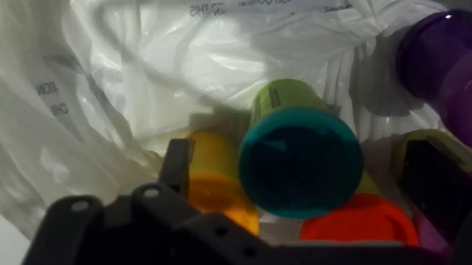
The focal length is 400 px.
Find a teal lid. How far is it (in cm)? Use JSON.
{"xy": [301, 159], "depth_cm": 15.6}
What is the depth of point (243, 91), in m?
0.201
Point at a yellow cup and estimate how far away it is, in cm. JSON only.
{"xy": [216, 194], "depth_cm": 16.9}
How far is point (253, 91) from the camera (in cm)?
20.1
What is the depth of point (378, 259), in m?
0.091
